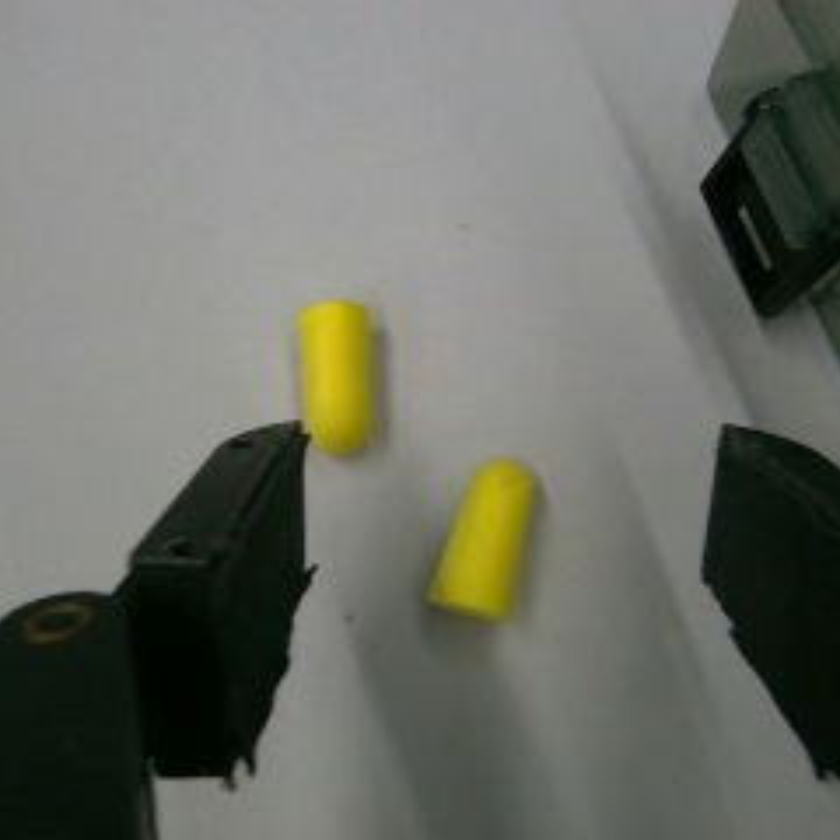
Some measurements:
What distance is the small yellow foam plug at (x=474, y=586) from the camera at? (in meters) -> Somewhere near 0.111 meters.
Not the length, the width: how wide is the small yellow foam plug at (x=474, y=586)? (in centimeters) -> I'd estimate 1.1 centimeters.
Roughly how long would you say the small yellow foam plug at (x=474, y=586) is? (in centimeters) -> I make the small yellow foam plug at (x=474, y=586) about 2.5 centimeters.
